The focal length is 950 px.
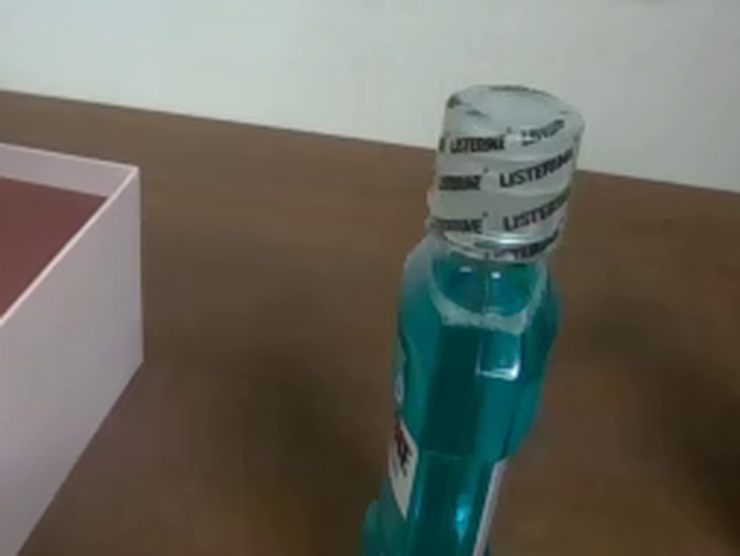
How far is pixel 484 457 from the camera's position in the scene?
228 millimetres

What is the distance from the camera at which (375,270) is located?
49.5cm

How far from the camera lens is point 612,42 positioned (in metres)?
0.584

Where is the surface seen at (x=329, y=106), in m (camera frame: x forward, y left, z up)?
(0.627, 0.028, 0.114)

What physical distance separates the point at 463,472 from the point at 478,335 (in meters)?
0.037

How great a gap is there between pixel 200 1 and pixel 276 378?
301 millimetres

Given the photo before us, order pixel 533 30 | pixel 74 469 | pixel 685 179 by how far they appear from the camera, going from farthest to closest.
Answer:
pixel 685 179 → pixel 533 30 → pixel 74 469

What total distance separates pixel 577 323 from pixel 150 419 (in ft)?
0.699

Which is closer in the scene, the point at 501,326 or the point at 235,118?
the point at 501,326

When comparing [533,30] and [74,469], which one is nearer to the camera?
[74,469]

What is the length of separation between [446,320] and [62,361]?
15.8 centimetres

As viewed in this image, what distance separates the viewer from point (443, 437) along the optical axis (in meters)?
0.225

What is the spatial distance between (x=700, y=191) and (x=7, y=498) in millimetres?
474

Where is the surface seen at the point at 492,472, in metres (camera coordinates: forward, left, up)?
(0.236, -0.029, -0.047)

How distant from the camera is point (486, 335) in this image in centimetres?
21.6

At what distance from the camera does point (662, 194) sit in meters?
0.609

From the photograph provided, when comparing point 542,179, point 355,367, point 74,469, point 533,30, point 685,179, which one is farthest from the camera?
point 685,179

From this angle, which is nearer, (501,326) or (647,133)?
(501,326)

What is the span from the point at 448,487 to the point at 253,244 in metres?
0.290

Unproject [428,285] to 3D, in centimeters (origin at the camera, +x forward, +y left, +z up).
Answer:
(22.4, -1.3, -0.1)

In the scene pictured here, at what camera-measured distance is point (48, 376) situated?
307mm

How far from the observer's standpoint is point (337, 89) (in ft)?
2.035

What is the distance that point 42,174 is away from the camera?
0.362 m
